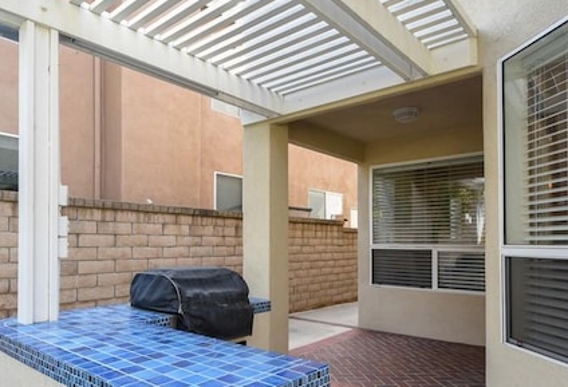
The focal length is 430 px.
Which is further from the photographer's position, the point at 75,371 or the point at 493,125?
the point at 493,125

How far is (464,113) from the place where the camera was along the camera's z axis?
19.4 feet

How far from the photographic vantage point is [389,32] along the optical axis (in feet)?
10.8

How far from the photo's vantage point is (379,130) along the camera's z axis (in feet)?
22.2

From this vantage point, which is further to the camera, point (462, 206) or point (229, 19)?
point (462, 206)

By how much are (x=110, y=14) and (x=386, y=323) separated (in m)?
6.23

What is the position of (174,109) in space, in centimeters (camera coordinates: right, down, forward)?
(-228, -174, 883)

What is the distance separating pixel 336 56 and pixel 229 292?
227 cm

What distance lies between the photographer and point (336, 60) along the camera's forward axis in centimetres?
407

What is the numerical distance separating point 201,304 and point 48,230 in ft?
3.80

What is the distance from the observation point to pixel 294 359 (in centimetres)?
191

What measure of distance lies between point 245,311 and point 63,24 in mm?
2449

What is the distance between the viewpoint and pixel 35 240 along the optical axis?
254 cm

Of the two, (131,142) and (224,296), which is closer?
(224,296)

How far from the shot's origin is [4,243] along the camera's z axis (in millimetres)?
4359

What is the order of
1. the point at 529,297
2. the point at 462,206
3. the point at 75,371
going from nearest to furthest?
the point at 75,371 → the point at 529,297 → the point at 462,206

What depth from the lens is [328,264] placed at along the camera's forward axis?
33.4 feet

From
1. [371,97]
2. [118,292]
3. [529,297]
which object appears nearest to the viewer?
[529,297]

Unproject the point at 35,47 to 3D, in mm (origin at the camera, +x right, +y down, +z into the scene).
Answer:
(-1591, -932, 2665)

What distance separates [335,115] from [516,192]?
2842 millimetres

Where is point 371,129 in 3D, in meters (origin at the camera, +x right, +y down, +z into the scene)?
(1.29, -0.95, 6.68)

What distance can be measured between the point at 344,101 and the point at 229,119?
5979 mm

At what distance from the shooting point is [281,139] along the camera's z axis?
525 centimetres
